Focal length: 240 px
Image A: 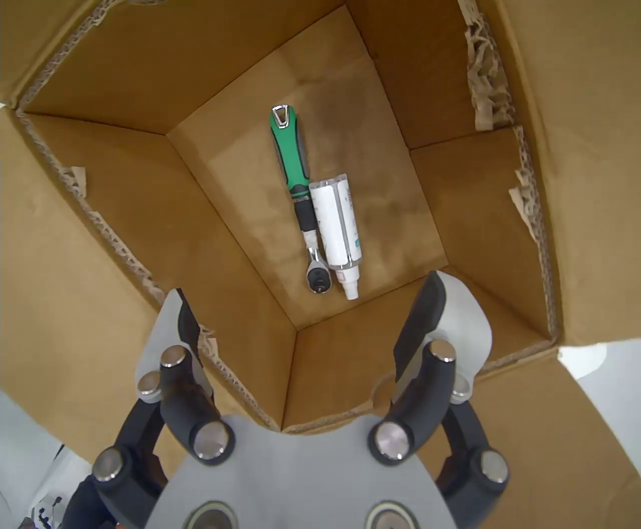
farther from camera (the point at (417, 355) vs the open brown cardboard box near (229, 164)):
the open brown cardboard box near (229, 164)
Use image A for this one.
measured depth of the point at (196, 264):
21.1cm
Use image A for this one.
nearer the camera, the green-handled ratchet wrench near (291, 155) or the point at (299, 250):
the green-handled ratchet wrench near (291, 155)
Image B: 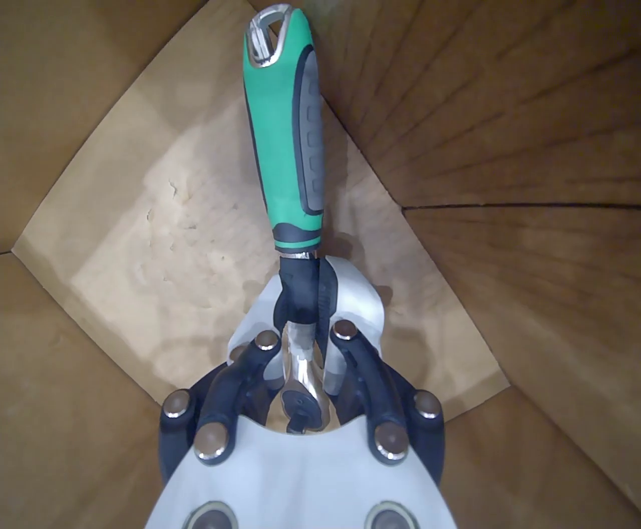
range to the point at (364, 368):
7.4cm
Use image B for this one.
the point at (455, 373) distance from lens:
16.7cm
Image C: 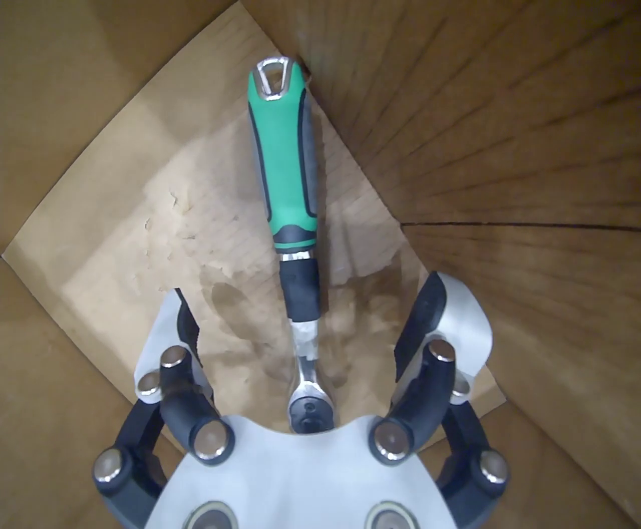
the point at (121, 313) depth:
15.3cm
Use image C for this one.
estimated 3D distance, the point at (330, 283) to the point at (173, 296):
8.5cm
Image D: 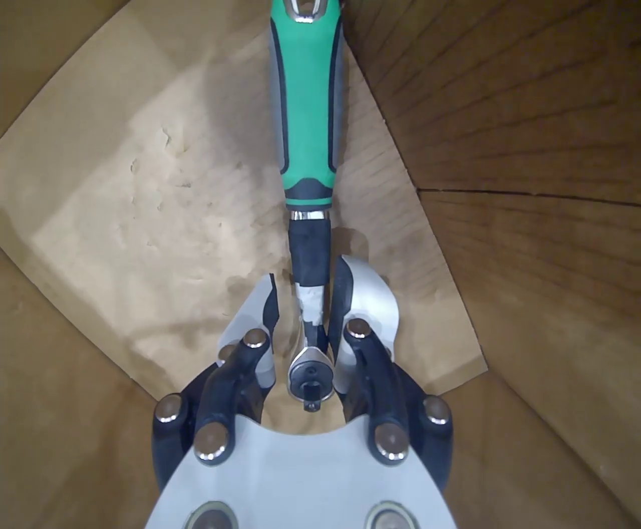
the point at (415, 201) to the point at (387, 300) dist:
7.2cm
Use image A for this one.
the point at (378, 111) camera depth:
24.6cm
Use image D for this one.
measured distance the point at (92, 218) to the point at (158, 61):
9.4cm
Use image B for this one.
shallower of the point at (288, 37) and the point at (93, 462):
the point at (288, 37)
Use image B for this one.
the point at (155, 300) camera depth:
16.1cm
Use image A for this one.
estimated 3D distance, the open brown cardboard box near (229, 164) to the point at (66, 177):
15.4cm
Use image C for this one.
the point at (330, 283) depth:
15.2cm
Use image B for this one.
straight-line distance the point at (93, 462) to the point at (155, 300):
11.1cm
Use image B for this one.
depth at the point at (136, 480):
15.3cm
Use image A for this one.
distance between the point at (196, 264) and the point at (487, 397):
25.3cm
